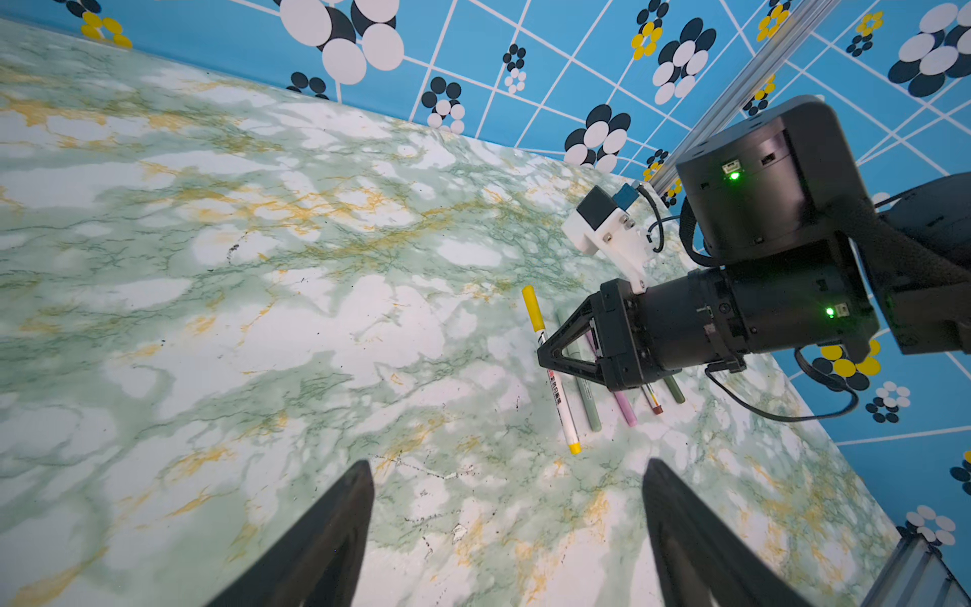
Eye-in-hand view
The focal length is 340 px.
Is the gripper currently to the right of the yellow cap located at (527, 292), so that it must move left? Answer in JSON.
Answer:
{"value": false}
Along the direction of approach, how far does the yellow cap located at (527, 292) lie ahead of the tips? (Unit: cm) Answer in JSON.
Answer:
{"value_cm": 25.4}
